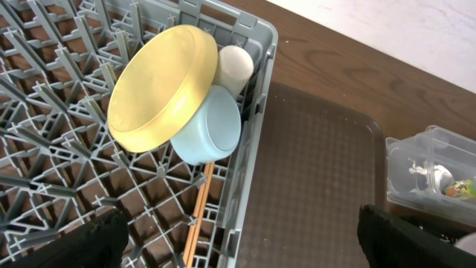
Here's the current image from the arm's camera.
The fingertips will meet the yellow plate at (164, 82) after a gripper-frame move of 8 cm to the left, 0 cm up and 20 cm forward.
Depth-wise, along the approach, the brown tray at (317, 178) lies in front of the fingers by 30 cm.
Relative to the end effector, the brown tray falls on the right.
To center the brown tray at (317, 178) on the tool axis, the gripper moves 15 cm to the right and 20 cm down.
